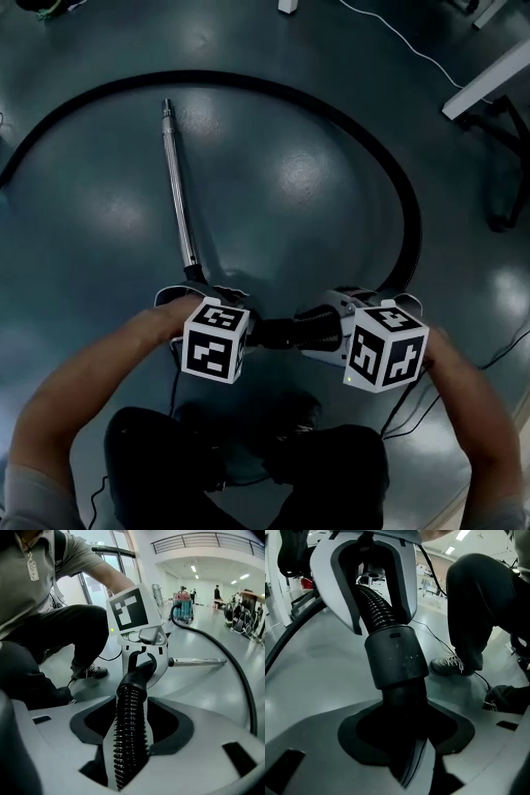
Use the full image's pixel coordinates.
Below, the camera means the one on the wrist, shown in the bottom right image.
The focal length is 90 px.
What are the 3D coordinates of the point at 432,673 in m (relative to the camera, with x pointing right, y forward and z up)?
(0.155, 0.396, -0.051)

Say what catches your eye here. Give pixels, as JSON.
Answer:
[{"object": "smooth black cuff", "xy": [395, 659]}]

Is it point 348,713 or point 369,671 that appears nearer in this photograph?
point 348,713

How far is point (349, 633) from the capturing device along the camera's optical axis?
18.54 inches

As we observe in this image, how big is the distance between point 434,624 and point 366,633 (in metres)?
0.601

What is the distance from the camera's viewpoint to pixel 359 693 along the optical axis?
29.6cm

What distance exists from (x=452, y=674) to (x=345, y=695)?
44.5 centimetres

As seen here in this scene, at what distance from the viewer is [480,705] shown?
1.060ft

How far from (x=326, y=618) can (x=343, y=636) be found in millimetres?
295

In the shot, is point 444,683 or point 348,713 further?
point 444,683

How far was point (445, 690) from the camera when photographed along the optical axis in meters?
0.351

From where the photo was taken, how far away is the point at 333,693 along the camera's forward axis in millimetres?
275

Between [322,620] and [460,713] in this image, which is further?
[322,620]

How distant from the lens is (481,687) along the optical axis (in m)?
0.386

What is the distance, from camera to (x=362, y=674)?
1.118 ft

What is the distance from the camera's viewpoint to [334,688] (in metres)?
0.285

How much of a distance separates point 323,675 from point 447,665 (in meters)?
0.507

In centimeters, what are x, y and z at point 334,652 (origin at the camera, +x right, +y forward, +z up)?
(-28.8, 37.2, 3.8)
